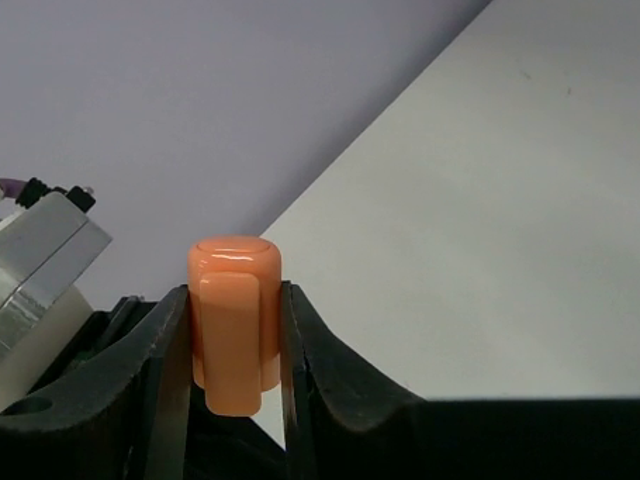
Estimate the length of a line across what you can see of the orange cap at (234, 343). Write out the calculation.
Real size ≈ 4.6 cm
Opposite edges: (234, 237), (234, 415)
Apparent size = 415 − 237 = 178 px
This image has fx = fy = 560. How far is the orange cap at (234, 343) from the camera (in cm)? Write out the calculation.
Distance = focal length × real size ÷ apparent size = 560 × 4.6 ÷ 178 = 14.5 cm
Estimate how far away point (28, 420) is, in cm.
6.2
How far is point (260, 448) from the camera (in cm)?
21.0
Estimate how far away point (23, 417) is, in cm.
6.5
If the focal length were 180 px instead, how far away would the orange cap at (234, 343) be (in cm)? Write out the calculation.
Distance = focal length × real size ÷ apparent size = 180 × 4.6 ÷ 178 = 4.7 cm
